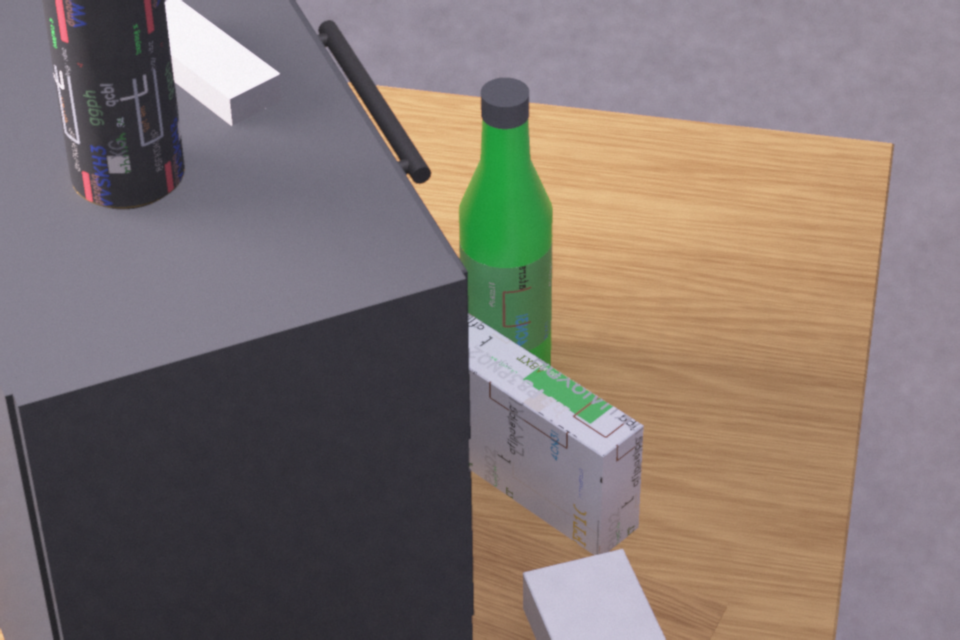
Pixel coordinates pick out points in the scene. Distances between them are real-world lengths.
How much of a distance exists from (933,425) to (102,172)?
1580mm

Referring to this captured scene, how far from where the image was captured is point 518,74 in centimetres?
299.2

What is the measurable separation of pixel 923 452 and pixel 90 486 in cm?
156.7

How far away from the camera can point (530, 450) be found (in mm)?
1501

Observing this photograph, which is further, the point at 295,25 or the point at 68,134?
the point at 295,25

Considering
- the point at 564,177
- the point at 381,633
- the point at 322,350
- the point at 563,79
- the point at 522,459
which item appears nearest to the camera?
the point at 322,350

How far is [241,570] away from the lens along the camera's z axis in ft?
3.753

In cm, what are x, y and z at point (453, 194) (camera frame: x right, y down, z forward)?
(-1.9, -9.1, 177.4)

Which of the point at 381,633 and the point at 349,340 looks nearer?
the point at 349,340

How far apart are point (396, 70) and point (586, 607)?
1.646 meters

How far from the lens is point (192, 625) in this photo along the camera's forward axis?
115.5 centimetres

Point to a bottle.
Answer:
(508, 225)

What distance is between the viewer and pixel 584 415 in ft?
4.827

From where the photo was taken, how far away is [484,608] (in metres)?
1.479

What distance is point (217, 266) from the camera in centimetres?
109.0

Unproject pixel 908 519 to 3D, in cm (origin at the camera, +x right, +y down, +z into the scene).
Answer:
(42.9, 20.0, 243.5)

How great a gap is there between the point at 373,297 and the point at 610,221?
0.694 meters

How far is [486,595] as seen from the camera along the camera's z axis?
4.878ft
